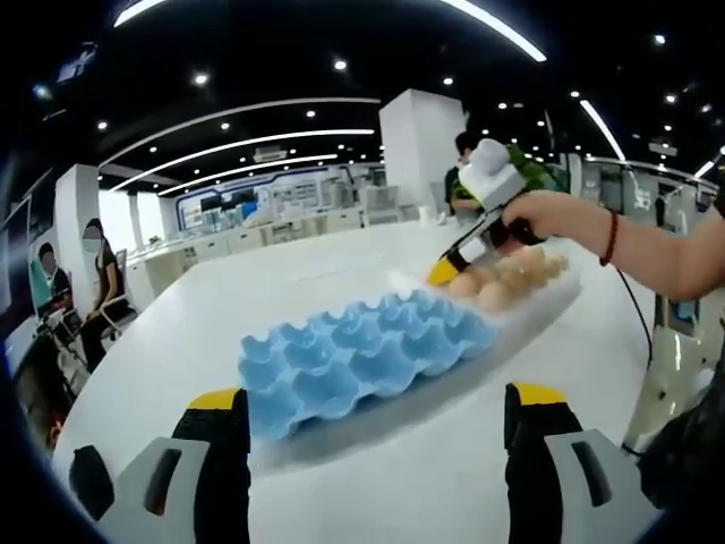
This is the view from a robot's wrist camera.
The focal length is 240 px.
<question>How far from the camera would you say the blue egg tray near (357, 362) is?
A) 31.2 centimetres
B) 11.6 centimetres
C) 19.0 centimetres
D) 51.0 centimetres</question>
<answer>C</answer>
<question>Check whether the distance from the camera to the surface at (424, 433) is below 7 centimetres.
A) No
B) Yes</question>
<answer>A</answer>
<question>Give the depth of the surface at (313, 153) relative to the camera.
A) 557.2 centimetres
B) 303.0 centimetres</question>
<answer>A</answer>
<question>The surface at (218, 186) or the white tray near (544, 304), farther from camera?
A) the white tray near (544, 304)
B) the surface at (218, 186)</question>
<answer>B</answer>
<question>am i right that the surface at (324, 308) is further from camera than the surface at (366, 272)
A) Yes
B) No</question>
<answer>B</answer>
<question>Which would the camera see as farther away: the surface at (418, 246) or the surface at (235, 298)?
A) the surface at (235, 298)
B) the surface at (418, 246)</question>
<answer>B</answer>
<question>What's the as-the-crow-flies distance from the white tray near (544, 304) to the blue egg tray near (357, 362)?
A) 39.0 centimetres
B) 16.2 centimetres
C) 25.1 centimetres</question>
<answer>C</answer>
